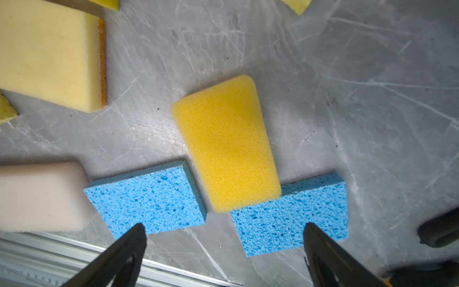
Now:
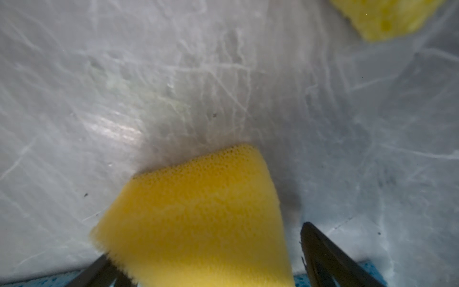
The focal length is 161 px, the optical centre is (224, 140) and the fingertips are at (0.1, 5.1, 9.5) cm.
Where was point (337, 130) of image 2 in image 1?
[294, 66]
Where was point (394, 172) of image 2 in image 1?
[334, 95]
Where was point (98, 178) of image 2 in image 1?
[166, 98]
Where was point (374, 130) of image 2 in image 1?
[315, 66]
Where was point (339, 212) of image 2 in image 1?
[305, 126]
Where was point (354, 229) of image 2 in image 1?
[318, 142]
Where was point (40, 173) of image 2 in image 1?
[138, 94]
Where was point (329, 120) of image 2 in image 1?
[288, 59]
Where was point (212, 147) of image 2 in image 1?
[226, 77]
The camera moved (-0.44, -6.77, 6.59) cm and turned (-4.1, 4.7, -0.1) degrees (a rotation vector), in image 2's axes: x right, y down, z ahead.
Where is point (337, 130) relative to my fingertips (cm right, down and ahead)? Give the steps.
In image 1: (294, 66)
Lens distortion: small, but non-square pixels can throw off triangulation
Depth: about 7.8 cm
Right of the camera = (x - centre x) * depth / focal length = (337 - 224) * 7.8 / 161 = 5.5 cm
Down from the camera = (y - centre y) * depth / focal length = (130 - 140) * 7.8 / 161 = -0.5 cm
Offset = (right, down, depth) - fingertips = (5.5, -0.5, 7.8) - (0.1, 5.1, 9.5) = (5.4, -5.6, -1.7) cm
If I closed now, would that point be between the fingertips? no
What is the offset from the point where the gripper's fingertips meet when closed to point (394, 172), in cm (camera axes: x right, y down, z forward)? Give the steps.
In image 1: (334, 95)
Lens distortion: small, but non-square pixels can throw off triangulation
Depth: about 9.1 cm
Right of the camera = (x - centre x) * depth / focal length = (394 - 224) * 9.1 / 161 = 9.6 cm
Down from the camera = (y - centre y) * depth / focal length = (172 - 140) * 9.1 / 161 = 1.8 cm
Offset = (right, down, depth) - fingertips = (9.6, 1.8, 9.1) - (0.1, 5.1, 9.5) = (9.5, -3.3, -0.4) cm
If I closed now, would that point be between the fingertips? no
